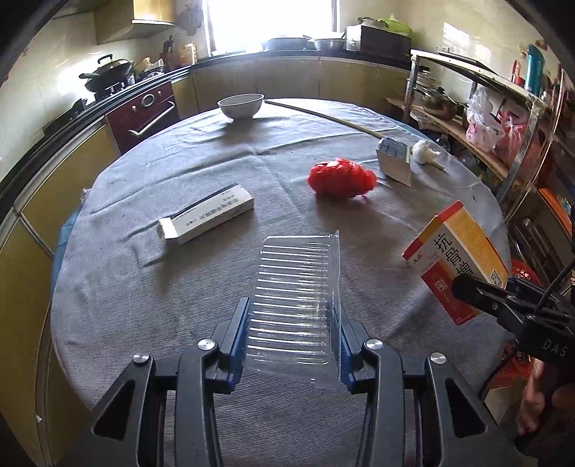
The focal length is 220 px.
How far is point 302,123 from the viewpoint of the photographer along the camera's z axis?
0.456 meters

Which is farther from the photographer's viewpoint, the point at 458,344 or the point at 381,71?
the point at 381,71

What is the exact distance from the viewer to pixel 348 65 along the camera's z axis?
108.1 centimetres

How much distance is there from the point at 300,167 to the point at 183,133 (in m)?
0.375

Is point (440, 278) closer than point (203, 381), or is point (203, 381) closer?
point (203, 381)

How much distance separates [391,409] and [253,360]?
63mm

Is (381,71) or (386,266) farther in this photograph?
(381,71)

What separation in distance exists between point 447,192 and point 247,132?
0.415 meters

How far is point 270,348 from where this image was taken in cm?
9.2

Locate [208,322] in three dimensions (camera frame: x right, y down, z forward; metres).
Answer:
(-0.070, 0.068, 0.182)

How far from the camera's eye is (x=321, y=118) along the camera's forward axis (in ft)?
1.568

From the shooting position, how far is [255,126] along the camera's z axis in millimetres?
449

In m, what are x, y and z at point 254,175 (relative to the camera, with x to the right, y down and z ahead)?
(-0.049, -0.106, 0.318)

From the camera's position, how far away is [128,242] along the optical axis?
0.246 metres

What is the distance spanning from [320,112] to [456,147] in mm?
841

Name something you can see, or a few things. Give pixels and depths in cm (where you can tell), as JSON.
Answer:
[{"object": "blue-and-white carton", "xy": [394, 158], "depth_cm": 28.1}, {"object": "crumpled red bag", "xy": [341, 177], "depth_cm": 24.7}, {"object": "clear ribbed plastic tray", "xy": [295, 298]}, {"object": "flat white carton", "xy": [206, 217], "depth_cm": 24.2}, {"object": "tissue wad", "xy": [424, 152], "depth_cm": 32.3}, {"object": "white bowl", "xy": [240, 106], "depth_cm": 43.5}]

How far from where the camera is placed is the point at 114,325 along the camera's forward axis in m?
0.173

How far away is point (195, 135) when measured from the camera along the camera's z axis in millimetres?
451
